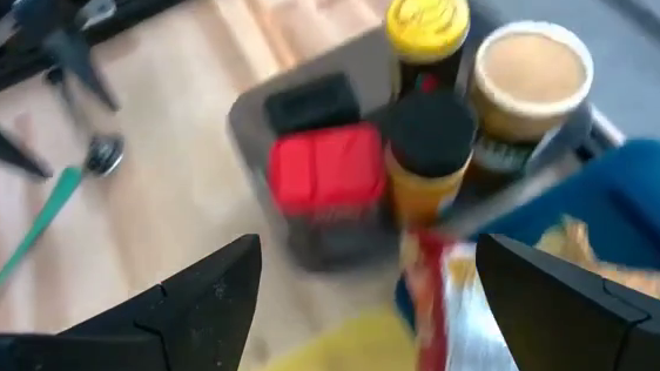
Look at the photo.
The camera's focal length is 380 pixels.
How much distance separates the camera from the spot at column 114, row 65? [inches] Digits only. 15.7
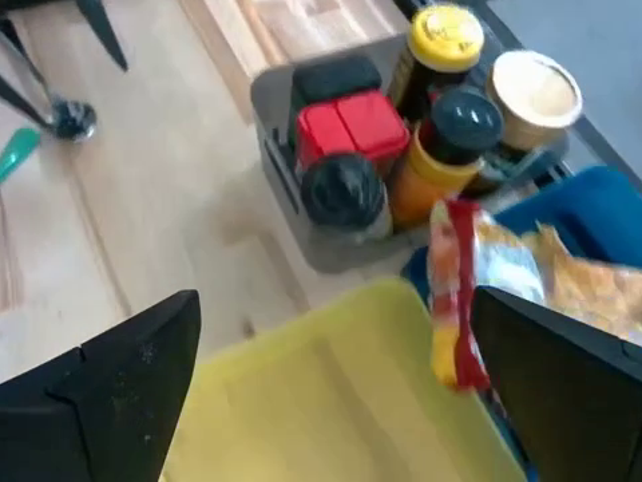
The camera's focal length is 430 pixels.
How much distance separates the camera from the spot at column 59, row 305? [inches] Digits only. 11.6
